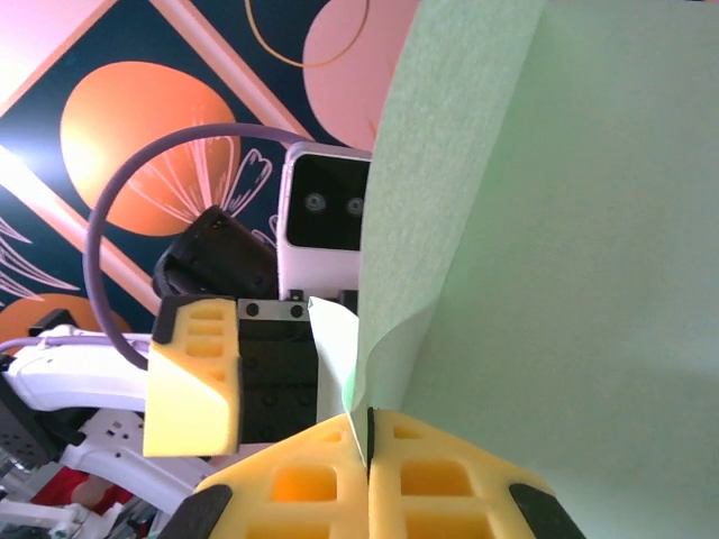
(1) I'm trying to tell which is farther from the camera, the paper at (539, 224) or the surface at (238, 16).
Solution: The surface at (238, 16)
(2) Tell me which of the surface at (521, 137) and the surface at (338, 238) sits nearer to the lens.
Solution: The surface at (521, 137)
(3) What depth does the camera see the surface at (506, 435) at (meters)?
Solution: 0.152 metres
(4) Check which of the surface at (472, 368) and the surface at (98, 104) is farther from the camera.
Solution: The surface at (98, 104)
